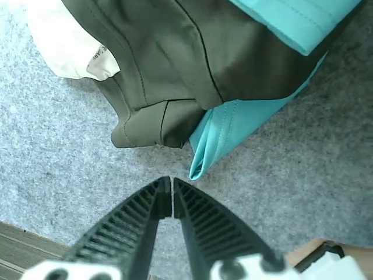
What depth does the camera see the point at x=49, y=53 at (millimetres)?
Roughly 193mm

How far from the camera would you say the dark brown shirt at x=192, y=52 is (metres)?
Roughly 0.152m

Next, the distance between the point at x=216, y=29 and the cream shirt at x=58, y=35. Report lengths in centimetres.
Roughly 11.1cm

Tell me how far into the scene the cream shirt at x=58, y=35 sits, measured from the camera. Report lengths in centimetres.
Roughly 18.2cm

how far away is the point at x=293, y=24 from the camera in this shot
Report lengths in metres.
Roughly 0.112m

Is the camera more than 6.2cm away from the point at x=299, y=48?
Yes

